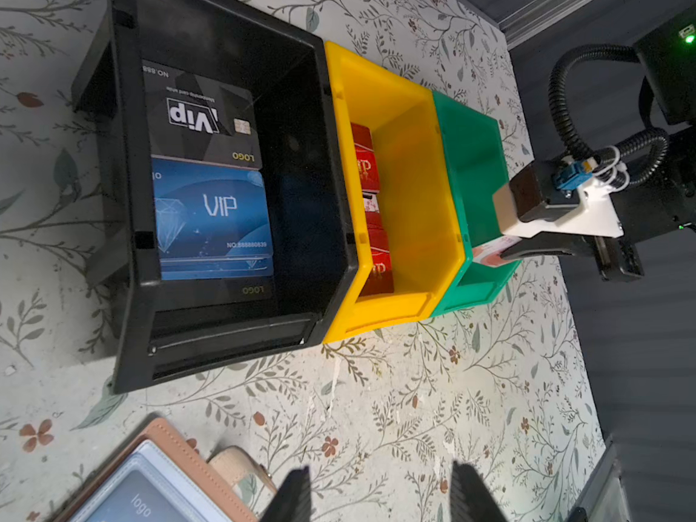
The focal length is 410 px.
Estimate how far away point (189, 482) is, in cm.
21.8
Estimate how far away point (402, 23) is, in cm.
48.3
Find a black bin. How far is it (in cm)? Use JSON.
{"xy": [178, 337], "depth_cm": 19.5}
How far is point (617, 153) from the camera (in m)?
0.247
